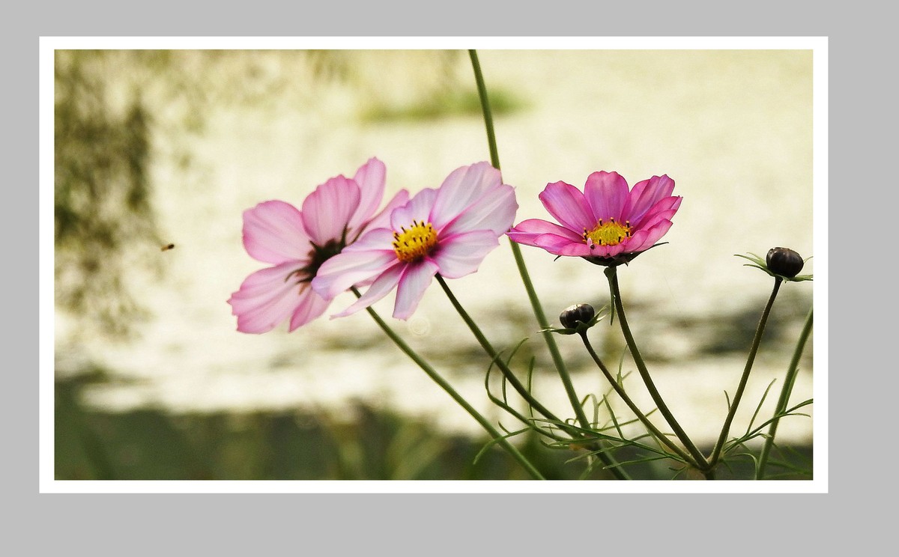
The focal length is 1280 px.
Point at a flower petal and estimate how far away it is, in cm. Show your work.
Location: (356, 263)
Edge pixels: (315, 289), (392, 239)
Span in pixels = √((392 − 315)² + (289 − 239)²) = 92 px
True span ≈ 3.0 cm
Depth = focal length × true span ÷ span in pixels = 1280 × 3.0 ÷ 92 = 41.7 cm
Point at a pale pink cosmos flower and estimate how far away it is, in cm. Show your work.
Location: (425, 242)
Edge pixels: (323, 296), (512, 188)
Span in pixels = √((512 − 323)² + (296 − 188)²) = 218 px
True span ≈ 7.1 cm
Depth = focal length × true span ÷ span in pixels = 1280 × 7.1 ÷ 218 = 41.7 cm
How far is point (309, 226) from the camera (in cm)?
43.4
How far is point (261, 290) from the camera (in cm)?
43.4
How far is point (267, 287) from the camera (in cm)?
43.5
